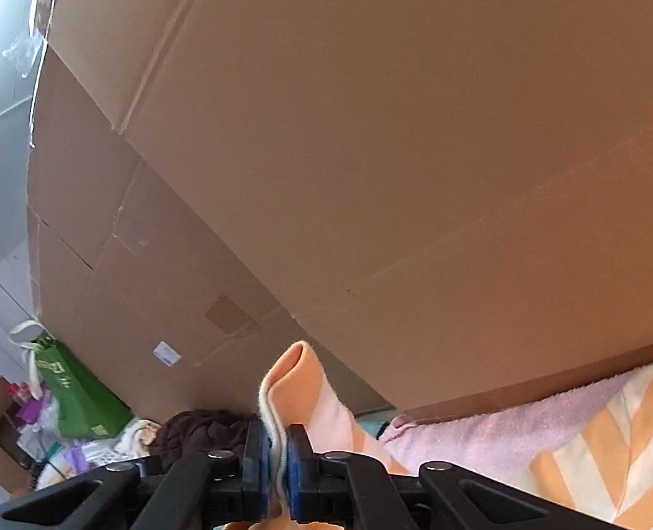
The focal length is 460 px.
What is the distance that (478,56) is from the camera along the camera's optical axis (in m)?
0.21

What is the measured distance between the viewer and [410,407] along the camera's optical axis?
1.426 feet

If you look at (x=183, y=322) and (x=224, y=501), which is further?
(x=183, y=322)

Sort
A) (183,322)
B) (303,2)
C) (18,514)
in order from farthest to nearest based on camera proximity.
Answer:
(183,322)
(303,2)
(18,514)

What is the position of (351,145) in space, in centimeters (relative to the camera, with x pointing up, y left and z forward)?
(7.5, -1.6, 28.3)

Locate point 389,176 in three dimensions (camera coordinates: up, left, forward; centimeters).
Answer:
(5.5, -4.0, 28.5)

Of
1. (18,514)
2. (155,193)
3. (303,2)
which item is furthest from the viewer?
(155,193)

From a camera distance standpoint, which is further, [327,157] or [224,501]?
[327,157]

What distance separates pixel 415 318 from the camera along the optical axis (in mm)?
354

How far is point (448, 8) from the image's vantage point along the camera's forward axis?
204 mm

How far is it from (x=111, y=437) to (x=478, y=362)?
1166 mm

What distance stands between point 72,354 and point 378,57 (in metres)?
1.16

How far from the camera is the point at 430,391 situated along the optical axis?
0.41 m

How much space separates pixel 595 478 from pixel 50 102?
59.8 centimetres

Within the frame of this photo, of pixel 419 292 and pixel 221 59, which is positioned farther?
pixel 419 292

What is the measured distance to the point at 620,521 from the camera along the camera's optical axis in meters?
0.19

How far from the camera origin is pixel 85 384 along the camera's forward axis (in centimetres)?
111.5

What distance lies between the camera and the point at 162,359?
759 mm

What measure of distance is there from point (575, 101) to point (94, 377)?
126.8 cm

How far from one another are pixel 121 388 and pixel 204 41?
98.5cm

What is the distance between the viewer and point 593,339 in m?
0.29

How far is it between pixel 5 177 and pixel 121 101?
1.96 m

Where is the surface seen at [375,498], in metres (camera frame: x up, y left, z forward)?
(-0.042, -0.010, 0.076)
